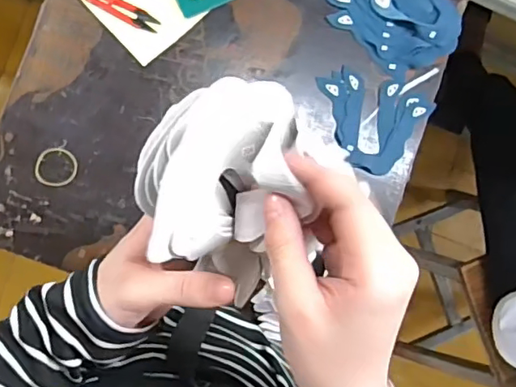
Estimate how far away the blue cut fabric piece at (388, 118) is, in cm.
71.4
